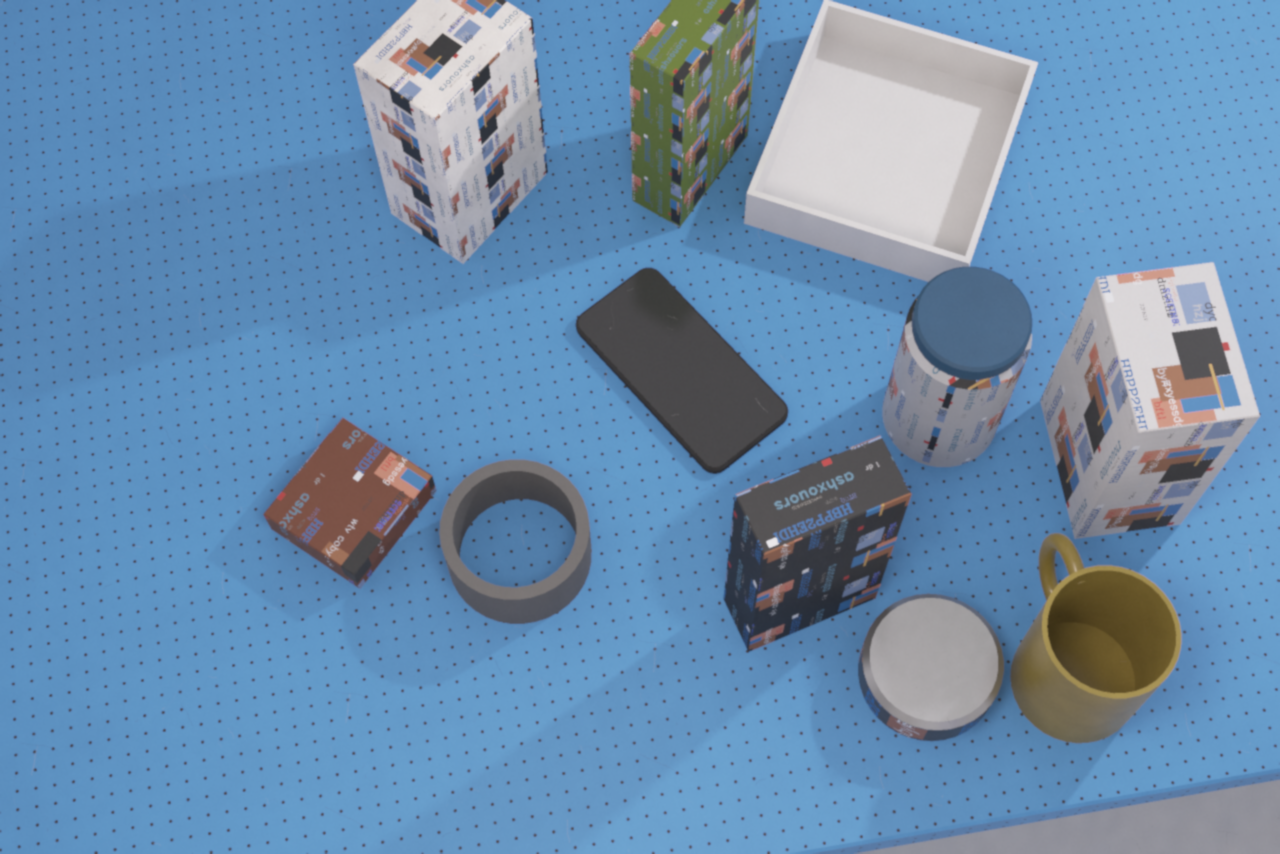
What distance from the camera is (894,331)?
124.3 cm

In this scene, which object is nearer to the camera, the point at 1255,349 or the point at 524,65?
the point at 524,65

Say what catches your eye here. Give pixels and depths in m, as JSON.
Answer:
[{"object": "jar", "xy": [957, 366], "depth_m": 1.073}, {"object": "box", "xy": [350, 502], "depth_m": 1.166}]

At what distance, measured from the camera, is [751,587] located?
3.481 ft

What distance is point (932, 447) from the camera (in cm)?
117.2

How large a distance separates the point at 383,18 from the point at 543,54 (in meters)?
0.121

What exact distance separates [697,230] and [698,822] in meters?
0.405

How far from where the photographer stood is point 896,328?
1244 mm

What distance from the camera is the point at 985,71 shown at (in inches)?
51.33

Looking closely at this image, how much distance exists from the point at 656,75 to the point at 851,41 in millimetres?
253

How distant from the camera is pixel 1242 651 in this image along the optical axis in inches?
45.39

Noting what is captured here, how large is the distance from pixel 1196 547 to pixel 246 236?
26.10 inches

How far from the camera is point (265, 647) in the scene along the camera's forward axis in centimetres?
115.8

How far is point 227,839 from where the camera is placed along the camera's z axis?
1110mm

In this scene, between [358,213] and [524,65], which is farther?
[358,213]

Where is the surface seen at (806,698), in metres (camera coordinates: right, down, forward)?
(0.102, 0.167, 1.143)

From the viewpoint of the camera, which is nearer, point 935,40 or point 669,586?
point 669,586

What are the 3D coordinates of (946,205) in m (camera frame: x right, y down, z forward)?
(0.211, -0.152, 1.278)
